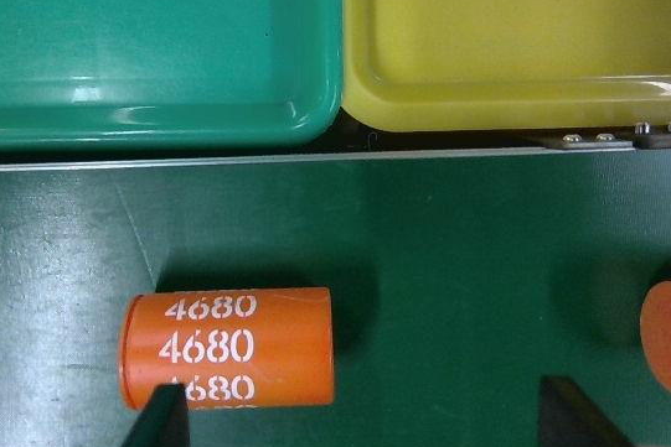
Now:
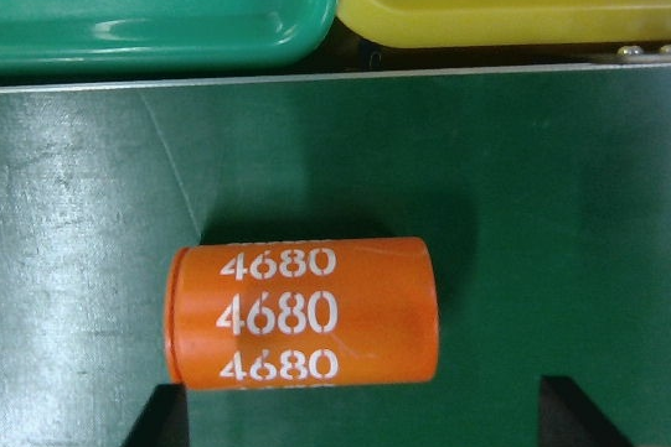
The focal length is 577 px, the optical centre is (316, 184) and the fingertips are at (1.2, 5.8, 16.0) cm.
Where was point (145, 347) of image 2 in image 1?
[108, 378]
